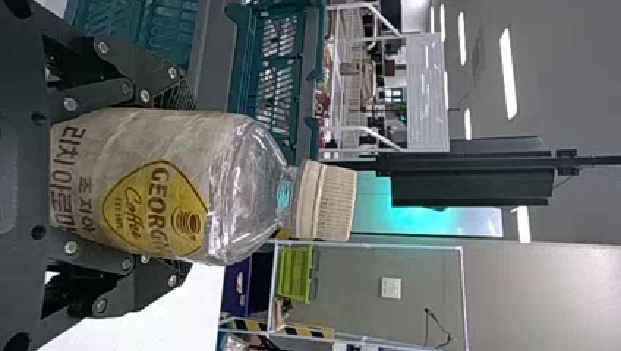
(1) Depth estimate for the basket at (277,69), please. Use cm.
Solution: Its depth is about 63.6 cm.
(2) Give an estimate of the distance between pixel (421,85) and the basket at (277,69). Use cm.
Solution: About 121.2 cm, straight-line.
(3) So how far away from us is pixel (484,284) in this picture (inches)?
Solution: Roughly 77.5 in from the viewpoint.
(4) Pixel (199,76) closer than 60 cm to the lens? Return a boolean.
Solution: true
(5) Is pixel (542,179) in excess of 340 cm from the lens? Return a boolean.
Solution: false
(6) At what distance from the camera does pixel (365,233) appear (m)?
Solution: I'd estimate 2.250 m.
